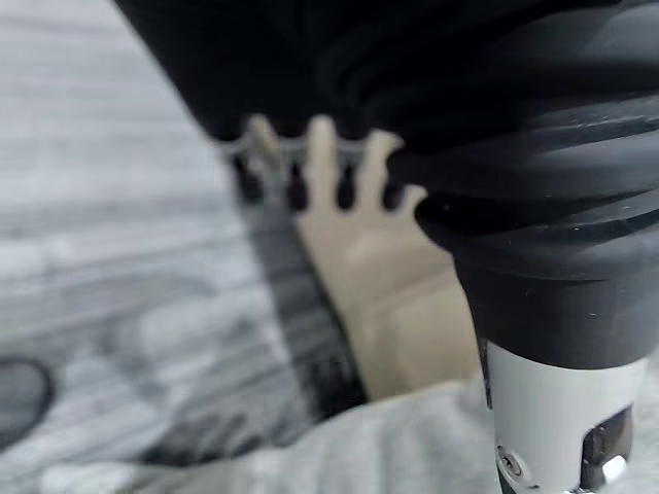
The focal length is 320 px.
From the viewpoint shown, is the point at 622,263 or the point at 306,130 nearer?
the point at 622,263

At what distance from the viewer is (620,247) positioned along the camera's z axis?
64mm

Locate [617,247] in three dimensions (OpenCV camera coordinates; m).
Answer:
(0.056, -0.004, 0.064)

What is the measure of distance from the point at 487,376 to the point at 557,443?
0.085 ft

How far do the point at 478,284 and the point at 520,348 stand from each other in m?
0.022

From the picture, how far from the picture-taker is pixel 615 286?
0.073 m

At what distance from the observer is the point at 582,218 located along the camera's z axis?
0.064 metres

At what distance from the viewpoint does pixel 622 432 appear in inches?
3.77

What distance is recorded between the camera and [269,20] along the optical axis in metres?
0.067

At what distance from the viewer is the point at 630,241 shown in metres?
0.064

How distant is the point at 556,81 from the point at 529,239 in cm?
2.9

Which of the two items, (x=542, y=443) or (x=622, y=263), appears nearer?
(x=622, y=263)

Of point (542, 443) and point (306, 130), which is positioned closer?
point (542, 443)

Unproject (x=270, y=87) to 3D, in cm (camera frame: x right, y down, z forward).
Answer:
(-2.0, -5.3, 9.6)

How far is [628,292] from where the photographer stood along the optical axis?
2.92 inches

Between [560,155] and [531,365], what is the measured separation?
0.062 metres

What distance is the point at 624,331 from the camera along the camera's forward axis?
0.079 m

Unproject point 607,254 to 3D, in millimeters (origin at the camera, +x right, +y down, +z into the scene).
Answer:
(54, -2, 65)

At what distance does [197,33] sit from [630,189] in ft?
0.309

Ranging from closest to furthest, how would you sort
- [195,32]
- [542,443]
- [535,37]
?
[535,37]
[195,32]
[542,443]

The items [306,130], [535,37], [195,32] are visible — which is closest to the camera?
[535,37]

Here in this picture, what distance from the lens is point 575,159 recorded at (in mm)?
56

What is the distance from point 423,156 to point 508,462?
0.112 meters
